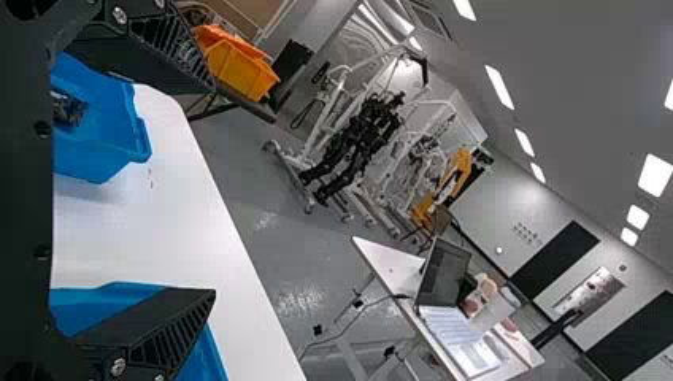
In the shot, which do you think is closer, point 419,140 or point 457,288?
point 457,288

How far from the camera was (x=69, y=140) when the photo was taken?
38.7 centimetres

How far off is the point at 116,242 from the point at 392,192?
218.98 inches

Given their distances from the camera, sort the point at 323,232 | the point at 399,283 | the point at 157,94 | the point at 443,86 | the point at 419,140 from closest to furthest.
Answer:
1. the point at 157,94
2. the point at 399,283
3. the point at 323,232
4. the point at 419,140
5. the point at 443,86

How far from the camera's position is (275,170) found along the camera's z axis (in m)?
3.51

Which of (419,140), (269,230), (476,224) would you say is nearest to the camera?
(269,230)

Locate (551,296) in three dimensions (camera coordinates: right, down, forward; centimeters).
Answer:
(466.3, 238.6, 760.8)

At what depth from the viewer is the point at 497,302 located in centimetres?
138.1

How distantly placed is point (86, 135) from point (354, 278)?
2.48 meters

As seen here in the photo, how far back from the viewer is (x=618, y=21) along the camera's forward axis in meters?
2.55

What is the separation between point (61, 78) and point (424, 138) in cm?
420.5

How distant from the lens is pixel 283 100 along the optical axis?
5243mm

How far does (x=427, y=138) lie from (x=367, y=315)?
2628mm

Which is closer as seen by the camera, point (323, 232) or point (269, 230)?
point (269, 230)

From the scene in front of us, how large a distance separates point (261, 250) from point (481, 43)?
4086mm

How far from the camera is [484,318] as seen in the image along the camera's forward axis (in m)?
1.38

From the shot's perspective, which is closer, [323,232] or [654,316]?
[323,232]

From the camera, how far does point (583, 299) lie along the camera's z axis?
7.45m

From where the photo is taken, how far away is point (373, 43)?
588.8 cm

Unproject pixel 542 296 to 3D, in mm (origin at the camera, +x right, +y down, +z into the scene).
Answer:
(4477, 2400, 7656)

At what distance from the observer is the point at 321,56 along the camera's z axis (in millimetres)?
5344

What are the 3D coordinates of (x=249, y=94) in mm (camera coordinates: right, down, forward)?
(-426, -438, 1594)

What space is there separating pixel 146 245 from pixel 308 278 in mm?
1944
